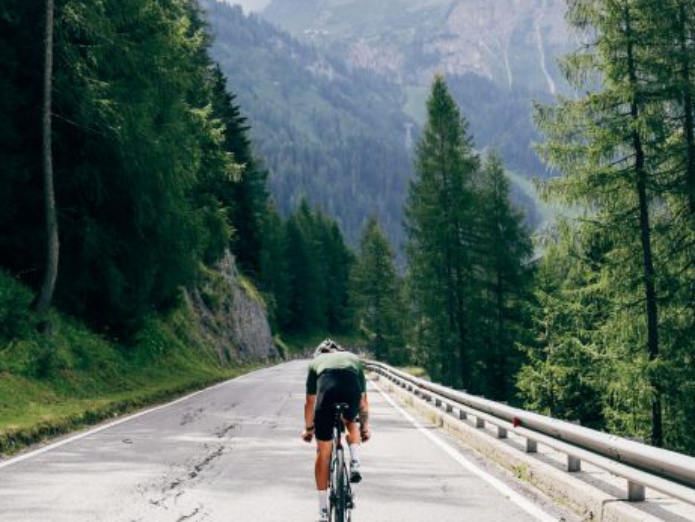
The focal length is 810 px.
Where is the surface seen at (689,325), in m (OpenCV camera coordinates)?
(8.39, 1.57, 20.00)

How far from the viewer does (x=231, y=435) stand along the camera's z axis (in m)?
14.3

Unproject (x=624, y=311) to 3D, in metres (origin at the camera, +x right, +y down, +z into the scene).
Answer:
(7.09, 1.29, 20.84)

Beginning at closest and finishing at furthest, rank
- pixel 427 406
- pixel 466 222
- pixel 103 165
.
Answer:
pixel 427 406, pixel 103 165, pixel 466 222

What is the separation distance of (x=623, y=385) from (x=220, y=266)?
3637 cm

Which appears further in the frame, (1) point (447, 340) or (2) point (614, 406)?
(1) point (447, 340)

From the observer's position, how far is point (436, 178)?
132ft

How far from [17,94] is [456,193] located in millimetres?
23420

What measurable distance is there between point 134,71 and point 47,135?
333 centimetres

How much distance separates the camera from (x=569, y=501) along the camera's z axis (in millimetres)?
8043

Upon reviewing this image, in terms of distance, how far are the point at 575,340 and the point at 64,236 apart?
48.8 feet

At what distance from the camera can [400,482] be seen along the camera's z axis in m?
9.70

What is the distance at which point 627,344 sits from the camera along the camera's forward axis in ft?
69.1

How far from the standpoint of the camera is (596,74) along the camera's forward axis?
20.9m

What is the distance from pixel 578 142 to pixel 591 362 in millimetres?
6425

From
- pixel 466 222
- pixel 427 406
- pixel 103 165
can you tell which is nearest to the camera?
pixel 427 406

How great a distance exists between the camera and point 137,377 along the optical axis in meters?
24.9

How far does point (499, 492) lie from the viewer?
8874mm

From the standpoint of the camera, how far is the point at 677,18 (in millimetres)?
19854

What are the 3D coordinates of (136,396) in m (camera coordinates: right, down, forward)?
(-5.29, 3.38, 20.31)

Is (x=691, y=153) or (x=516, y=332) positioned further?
(x=516, y=332)

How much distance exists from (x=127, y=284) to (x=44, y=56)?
742 centimetres

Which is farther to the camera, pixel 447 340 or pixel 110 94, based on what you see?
pixel 447 340
